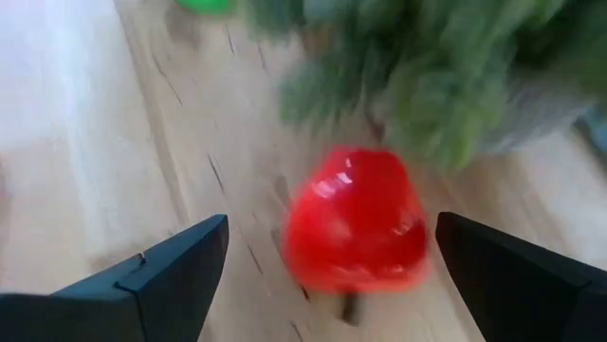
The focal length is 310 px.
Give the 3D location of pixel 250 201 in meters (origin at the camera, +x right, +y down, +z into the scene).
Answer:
(-0.026, 0.014, 0.137)

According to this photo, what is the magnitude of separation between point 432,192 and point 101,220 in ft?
0.486

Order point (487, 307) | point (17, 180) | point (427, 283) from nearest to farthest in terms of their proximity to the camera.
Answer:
point (487, 307) → point (427, 283) → point (17, 180)

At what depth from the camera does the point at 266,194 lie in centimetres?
13.7

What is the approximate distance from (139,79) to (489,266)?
0.170 meters

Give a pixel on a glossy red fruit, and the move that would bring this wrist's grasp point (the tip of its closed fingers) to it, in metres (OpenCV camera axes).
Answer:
(356,218), offset (0.004, -0.003, -0.011)

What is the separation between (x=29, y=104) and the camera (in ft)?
0.510

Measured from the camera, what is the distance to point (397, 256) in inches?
3.83

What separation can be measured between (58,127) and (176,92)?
6.1cm

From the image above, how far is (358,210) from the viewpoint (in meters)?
0.099

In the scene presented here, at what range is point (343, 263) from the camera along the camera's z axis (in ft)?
0.322

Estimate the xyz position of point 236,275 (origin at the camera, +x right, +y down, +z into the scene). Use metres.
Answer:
(-0.031, 0.043, 0.129)

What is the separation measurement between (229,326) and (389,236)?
0.076m

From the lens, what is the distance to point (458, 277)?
94 mm

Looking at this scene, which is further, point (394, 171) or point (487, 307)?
point (394, 171)

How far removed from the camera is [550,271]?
65 millimetres

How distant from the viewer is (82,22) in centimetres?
16.8

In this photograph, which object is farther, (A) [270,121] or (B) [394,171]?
(A) [270,121]
